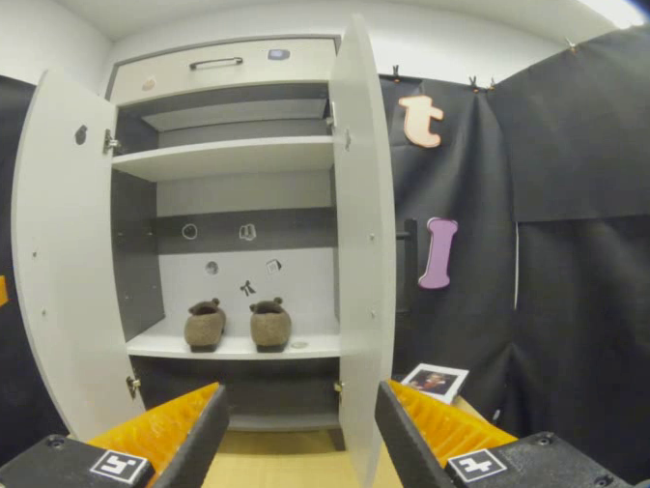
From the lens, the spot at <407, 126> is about 45.5 in away.
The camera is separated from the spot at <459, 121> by 45.5 in.
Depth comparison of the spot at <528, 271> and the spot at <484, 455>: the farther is the spot at <528, 271>.
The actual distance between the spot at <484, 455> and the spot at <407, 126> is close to 50.7 in.
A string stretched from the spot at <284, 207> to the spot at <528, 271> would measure 38.2 in.
